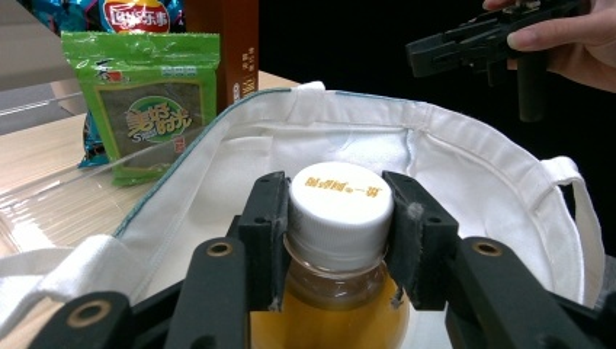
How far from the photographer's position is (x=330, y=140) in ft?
0.838

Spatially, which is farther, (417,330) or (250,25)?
(250,25)

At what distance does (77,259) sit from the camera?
0.103 meters

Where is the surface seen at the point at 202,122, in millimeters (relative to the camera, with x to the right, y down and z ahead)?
(-102, -50, 308)

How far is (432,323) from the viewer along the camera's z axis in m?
0.235

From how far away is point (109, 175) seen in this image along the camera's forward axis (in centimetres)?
34.5

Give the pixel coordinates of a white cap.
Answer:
(342, 211)

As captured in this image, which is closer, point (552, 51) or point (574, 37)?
point (574, 37)

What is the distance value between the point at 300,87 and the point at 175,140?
16.0cm

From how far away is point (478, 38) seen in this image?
0.270 metres

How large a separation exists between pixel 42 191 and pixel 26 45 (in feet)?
4.329

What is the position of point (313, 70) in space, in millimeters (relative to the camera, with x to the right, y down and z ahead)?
(27, -432, 1317)

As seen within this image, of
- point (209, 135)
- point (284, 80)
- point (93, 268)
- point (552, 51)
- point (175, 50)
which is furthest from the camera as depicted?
point (284, 80)

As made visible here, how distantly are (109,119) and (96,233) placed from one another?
0.334 feet

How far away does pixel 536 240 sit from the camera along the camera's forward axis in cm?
19.4

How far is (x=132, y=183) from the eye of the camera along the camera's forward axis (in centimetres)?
33.2

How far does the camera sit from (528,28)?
25.3cm

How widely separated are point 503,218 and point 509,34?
0.153m
